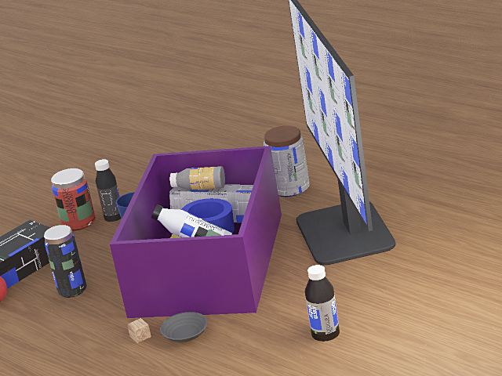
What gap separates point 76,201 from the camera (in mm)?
2713

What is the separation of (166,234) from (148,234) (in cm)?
13.0

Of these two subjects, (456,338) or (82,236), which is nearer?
(456,338)

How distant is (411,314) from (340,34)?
58.86 inches

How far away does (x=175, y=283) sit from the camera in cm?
233.6

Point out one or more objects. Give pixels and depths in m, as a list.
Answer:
- jar (64, 261): 2.450 m

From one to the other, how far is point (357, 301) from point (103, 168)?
27.84 inches

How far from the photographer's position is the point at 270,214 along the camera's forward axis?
2.540 meters

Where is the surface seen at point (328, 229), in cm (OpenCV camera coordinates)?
(16.3, 8.8, 256.0)

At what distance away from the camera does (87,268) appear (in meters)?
2.591

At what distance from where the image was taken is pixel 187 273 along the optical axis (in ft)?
7.616

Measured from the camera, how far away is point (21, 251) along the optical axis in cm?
257.2

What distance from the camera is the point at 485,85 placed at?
10.200ft

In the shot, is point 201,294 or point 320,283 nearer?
point 320,283

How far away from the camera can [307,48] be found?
2.473 m

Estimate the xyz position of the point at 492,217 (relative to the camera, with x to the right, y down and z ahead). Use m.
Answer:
(0.502, 0.061, 2.523)

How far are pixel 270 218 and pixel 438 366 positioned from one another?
0.571m

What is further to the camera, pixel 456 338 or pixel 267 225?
pixel 267 225
